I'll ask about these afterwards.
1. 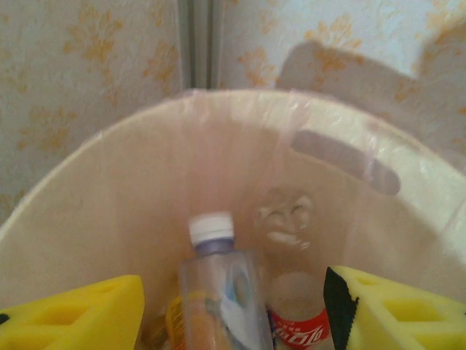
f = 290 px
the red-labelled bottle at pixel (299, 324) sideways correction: Right: 6.2 cm
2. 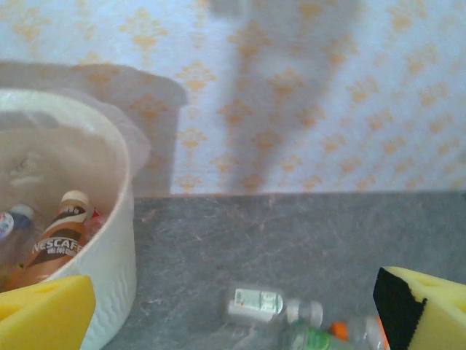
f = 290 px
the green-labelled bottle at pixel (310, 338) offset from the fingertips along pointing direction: 21.2 cm
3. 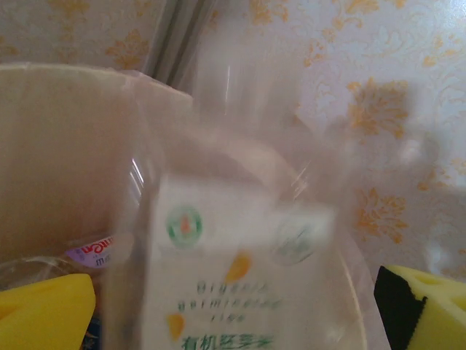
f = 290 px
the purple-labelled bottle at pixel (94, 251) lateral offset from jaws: Left: 12.5 cm
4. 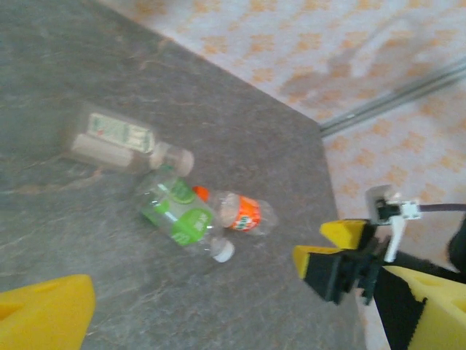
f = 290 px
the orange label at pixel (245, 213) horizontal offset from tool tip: Right: 1.8 cm
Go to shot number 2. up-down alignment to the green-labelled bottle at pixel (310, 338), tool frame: Down: 33.6 cm
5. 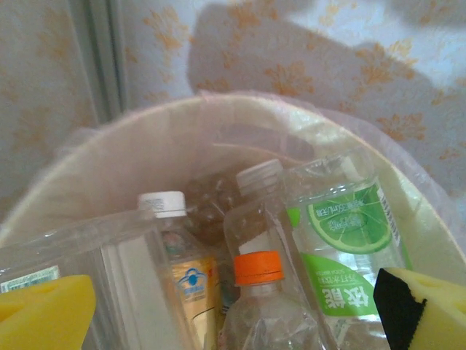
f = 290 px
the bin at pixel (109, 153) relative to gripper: Left: 7.2 cm, up: 1.1 cm, forward: 8.5 cm
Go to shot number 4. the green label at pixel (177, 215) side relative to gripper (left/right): Left
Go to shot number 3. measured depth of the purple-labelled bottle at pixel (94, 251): 25.7 cm
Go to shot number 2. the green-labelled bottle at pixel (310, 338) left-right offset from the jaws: Right: 11.8 cm
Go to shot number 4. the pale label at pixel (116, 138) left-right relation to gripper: Left
